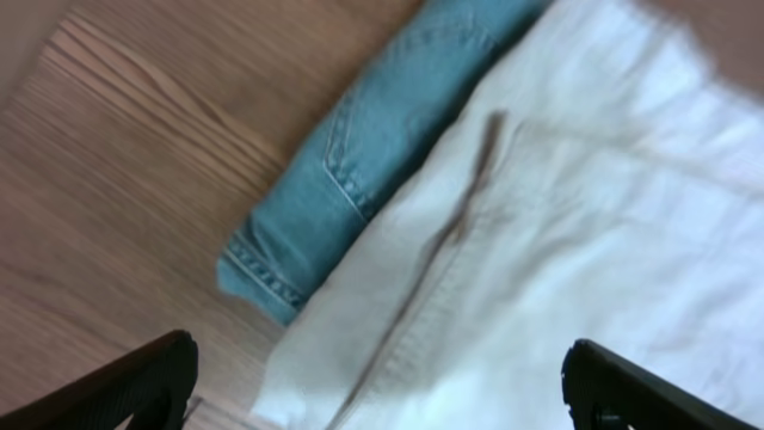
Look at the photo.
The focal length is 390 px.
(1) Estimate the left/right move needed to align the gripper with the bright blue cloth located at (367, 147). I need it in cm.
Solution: Measured sideways from the fingers, the position of the bright blue cloth is 0.7 centimeters to the left.
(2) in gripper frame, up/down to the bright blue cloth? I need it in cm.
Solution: The gripper's vertical error to the bright blue cloth, expressed in its own frame, is 1.8 centimeters up.
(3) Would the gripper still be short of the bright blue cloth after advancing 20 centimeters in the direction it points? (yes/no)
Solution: No
